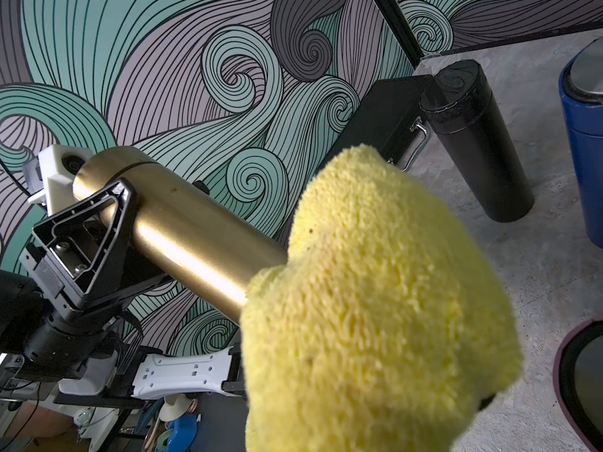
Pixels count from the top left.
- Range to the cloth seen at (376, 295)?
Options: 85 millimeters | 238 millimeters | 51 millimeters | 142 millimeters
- 51 millimeters
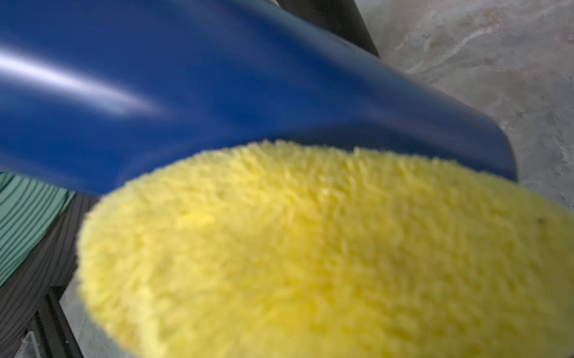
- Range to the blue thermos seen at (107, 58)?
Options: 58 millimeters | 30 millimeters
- 58 millimeters
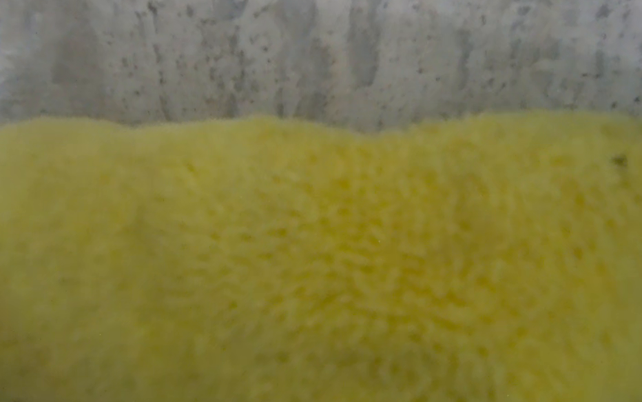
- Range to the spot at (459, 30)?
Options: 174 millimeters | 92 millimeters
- 92 millimeters
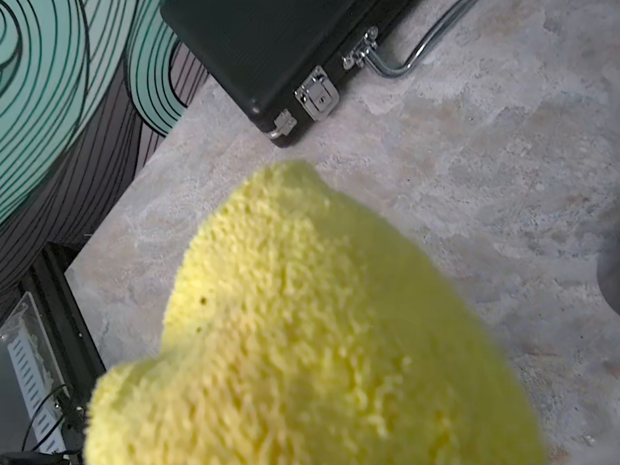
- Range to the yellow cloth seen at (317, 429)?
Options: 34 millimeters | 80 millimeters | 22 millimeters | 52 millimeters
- 52 millimeters
